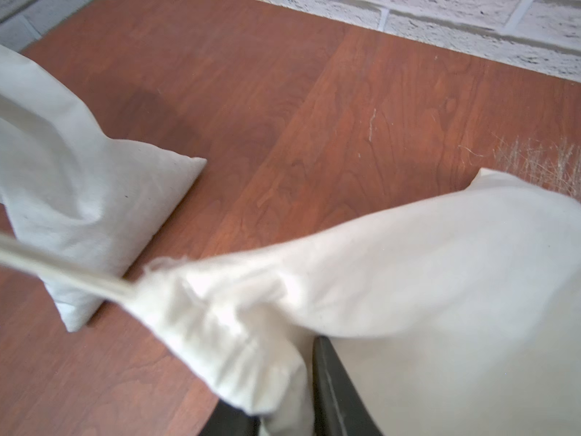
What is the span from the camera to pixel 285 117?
0.33 meters

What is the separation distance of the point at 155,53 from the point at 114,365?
0.44 metres

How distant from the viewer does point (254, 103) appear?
13.68 inches

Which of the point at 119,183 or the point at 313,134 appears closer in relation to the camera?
the point at 119,183

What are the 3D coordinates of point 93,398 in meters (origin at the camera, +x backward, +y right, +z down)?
(-0.212, -0.168, 0.144)

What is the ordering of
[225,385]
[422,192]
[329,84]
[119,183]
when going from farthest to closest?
[329,84], [422,192], [119,183], [225,385]

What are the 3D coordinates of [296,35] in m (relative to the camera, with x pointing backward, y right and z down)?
(-0.410, 0.010, -0.289)

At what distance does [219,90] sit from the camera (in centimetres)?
36.5

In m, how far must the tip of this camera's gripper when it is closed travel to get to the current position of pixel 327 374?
0.03

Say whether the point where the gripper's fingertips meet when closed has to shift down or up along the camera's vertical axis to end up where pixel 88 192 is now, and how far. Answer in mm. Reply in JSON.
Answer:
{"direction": "up", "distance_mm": 69}

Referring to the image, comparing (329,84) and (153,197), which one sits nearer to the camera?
(153,197)

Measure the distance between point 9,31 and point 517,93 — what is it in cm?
86.5

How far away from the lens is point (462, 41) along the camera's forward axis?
36.5 centimetres

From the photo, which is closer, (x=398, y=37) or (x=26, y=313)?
(x=26, y=313)

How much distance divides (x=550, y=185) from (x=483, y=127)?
0.303 ft

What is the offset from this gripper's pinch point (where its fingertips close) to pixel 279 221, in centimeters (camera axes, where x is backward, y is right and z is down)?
(-17.1, -1.4, -4.6)

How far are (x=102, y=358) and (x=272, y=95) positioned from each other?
34.3 cm

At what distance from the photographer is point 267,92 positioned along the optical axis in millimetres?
355

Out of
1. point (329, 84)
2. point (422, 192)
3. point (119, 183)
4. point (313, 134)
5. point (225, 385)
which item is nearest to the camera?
point (225, 385)

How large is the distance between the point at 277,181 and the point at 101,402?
0.817 ft

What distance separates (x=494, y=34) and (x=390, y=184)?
0.28 meters

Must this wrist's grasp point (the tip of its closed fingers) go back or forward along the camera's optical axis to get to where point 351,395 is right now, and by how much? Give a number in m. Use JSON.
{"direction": "back", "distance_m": 0.029}

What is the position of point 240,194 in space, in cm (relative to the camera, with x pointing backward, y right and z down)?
(-28.5, -5.8, -2.6)

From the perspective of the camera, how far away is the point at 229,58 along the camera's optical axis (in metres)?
0.40

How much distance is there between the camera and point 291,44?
400 mm

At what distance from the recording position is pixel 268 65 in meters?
0.38

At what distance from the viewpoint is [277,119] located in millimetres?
331
